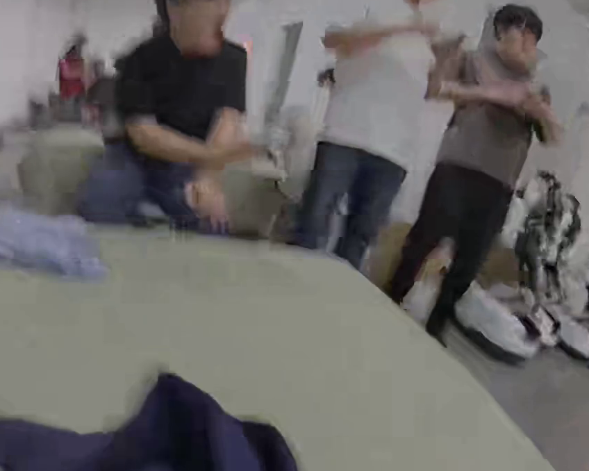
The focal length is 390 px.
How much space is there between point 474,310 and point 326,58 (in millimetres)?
2918

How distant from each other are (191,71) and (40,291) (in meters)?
0.886

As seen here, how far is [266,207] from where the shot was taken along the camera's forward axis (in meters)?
2.692

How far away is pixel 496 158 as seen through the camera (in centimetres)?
156.2

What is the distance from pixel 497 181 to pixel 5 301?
5.696 ft

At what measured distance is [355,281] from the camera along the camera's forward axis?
102.0cm

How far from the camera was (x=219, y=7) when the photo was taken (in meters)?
1.073

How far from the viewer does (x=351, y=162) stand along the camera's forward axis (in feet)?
4.808

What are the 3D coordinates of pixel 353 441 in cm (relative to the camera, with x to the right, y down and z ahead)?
(8.0, 24.4, 43.5)

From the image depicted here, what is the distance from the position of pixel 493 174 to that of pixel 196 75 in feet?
3.948

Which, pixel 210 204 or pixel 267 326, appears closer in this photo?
pixel 267 326

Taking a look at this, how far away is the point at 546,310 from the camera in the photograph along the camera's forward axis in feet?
8.795

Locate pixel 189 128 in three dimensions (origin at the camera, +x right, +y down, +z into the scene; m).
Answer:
(-0.320, -0.357, 1.246)

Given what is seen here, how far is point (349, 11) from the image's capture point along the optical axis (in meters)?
3.755

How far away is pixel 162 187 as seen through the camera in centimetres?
120.4

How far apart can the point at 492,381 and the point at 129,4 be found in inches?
330.37

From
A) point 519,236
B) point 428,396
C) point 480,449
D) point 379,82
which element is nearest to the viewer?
point 480,449

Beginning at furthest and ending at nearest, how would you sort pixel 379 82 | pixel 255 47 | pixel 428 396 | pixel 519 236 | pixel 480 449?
pixel 255 47 > pixel 519 236 > pixel 379 82 > pixel 428 396 > pixel 480 449

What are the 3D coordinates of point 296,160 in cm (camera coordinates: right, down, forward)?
(2.1, -39.8, 209.3)

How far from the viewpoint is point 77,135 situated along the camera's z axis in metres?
2.504

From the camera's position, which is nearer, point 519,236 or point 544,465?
point 544,465

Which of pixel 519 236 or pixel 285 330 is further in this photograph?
pixel 519 236

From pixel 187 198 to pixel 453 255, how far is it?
49.05 inches
